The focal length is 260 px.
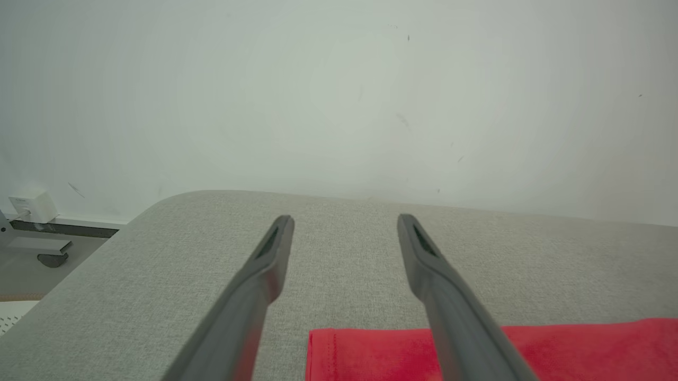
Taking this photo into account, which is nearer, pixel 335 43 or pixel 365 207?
pixel 365 207

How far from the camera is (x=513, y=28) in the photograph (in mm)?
499

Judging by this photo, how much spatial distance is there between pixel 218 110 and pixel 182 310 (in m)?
0.508

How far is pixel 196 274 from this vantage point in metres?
0.261

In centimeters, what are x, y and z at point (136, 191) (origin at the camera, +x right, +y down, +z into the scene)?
(-57.6, -3.1, 71.5)

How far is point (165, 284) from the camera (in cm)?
25.0

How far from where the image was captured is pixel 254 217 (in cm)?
35.5

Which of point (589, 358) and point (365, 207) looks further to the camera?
point (365, 207)

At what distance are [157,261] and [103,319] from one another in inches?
2.91

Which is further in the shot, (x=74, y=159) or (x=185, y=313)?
(x=74, y=159)

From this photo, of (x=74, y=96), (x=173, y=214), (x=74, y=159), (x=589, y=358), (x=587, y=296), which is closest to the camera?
(x=589, y=358)

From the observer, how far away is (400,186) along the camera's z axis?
2.226ft

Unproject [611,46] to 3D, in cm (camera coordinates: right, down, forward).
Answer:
(57.0, -32.8, 50.3)

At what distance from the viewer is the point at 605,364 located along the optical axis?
0.186 metres

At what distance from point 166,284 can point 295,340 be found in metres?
0.145

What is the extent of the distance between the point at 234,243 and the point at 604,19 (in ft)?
2.626

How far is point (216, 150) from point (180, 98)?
0.139 m

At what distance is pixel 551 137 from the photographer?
601 millimetres

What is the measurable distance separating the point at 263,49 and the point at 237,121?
170 mm

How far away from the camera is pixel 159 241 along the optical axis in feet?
1.014

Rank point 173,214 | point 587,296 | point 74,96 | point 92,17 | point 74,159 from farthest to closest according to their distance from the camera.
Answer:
point 74,159, point 74,96, point 92,17, point 173,214, point 587,296

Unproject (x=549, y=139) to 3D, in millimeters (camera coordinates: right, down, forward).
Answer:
(502, -152, 604)

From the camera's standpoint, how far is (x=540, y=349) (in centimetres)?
19.6
